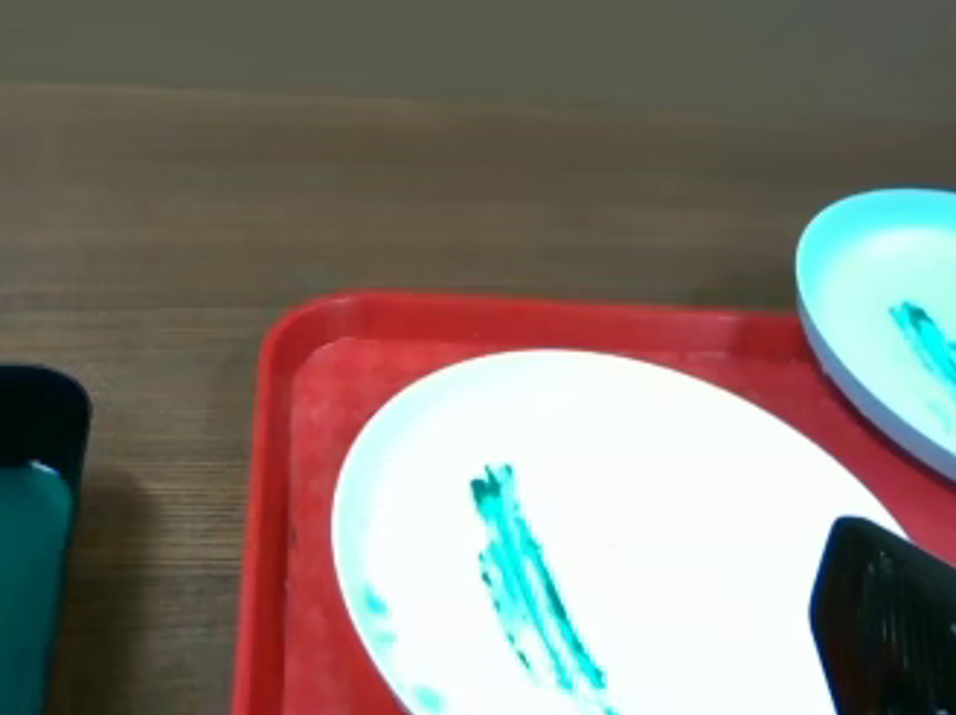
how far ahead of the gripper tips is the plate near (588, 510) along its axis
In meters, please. The plate near (588, 510) is 0.182 m ahead.
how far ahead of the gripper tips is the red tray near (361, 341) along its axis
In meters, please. The red tray near (361, 341) is 0.270 m ahead.
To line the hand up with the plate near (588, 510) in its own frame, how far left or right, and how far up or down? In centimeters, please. The alignment correction needed for the plate near (588, 510) in the gripper frame is 8.4 cm to the right and 15.7 cm down.
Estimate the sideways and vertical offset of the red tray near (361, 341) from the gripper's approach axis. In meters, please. Go 0.006 m to the right and 0.144 m down.
